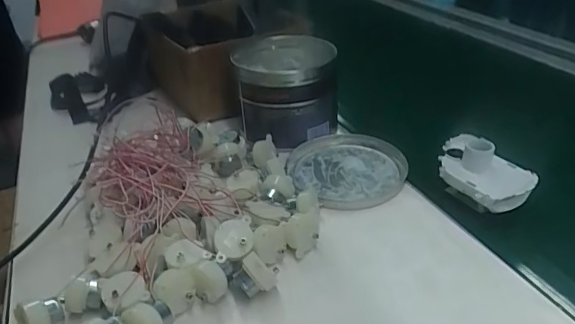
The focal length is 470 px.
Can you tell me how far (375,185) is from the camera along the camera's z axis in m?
0.494

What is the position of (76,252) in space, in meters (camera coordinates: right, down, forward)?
(-0.201, 0.086, 0.448)

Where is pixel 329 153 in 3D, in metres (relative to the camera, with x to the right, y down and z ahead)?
(0.050, -0.010, 0.558)

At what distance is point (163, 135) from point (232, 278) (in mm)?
178

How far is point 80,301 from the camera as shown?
36.2cm

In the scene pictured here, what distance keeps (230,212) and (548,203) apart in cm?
52.6

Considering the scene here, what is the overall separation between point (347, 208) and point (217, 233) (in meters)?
0.145

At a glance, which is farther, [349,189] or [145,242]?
[349,189]

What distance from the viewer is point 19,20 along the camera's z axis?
3.788 ft

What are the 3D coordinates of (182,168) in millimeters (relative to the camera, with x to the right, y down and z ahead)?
(-102, 7, 454)

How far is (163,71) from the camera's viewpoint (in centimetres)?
74.4

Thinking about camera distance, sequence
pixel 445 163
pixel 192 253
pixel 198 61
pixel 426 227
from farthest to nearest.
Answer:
1. pixel 198 61
2. pixel 445 163
3. pixel 426 227
4. pixel 192 253

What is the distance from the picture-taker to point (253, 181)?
1.531 ft

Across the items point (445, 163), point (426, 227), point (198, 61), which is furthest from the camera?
point (198, 61)

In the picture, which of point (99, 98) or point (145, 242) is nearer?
point (145, 242)

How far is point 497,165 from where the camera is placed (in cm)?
46.6

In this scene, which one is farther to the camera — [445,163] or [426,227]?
[445,163]

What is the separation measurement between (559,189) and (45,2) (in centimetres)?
146.4

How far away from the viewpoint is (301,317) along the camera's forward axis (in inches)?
14.00

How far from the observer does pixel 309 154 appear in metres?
0.554

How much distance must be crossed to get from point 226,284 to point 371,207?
170 mm

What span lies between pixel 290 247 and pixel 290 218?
2.6 centimetres

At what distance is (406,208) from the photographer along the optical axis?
0.462 metres
